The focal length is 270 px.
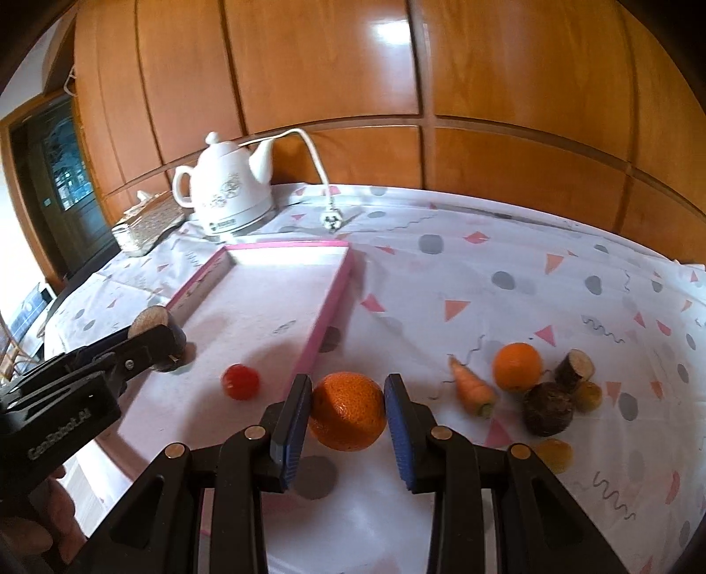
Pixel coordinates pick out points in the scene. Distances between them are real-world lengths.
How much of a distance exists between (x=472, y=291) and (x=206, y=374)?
0.917ft

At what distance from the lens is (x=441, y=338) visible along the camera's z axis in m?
0.228

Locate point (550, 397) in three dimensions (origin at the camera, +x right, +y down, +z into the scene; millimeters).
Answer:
(147, 65, 147)

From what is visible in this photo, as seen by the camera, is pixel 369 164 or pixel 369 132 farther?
pixel 369 164

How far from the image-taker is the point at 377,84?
1.096 feet

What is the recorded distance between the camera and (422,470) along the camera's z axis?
0.066 m

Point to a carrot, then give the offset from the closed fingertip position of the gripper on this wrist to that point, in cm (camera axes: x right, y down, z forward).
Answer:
[472,389], offset (8.9, 2.1, 4.4)

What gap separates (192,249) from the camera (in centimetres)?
43.3

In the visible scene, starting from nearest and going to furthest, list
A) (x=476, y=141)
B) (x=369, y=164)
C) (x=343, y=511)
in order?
1. (x=343, y=511)
2. (x=476, y=141)
3. (x=369, y=164)

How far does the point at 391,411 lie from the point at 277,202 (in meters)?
0.509

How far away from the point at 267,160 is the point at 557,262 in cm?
46.9

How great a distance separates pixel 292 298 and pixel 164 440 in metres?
0.191

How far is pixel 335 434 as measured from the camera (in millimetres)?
106

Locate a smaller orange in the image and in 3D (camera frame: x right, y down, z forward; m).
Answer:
(516, 367), at (0.123, 0.043, 0.166)

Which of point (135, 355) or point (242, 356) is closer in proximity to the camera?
point (135, 355)

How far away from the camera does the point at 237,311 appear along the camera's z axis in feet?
0.917

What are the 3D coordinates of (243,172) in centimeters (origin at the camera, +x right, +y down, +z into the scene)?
(-17.3, -22.8, 39.4)

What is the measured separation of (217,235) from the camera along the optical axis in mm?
448

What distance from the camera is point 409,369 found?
0.681 feet
